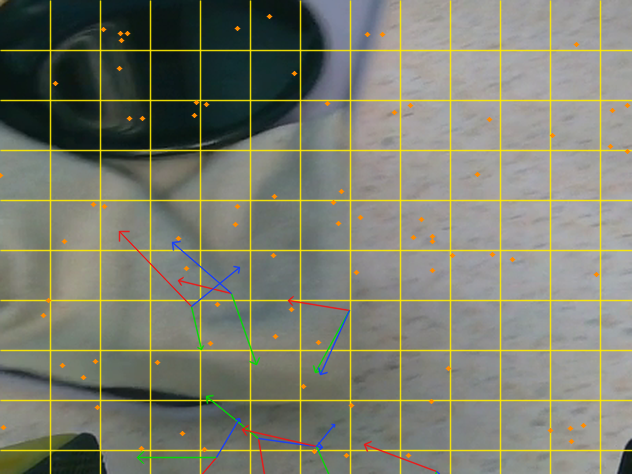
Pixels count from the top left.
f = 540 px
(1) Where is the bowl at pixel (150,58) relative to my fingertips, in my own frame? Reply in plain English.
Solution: 9.7cm to the left, 4.9cm up and 18.9cm forward, gripper frame.
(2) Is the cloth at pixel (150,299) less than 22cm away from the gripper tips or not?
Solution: yes
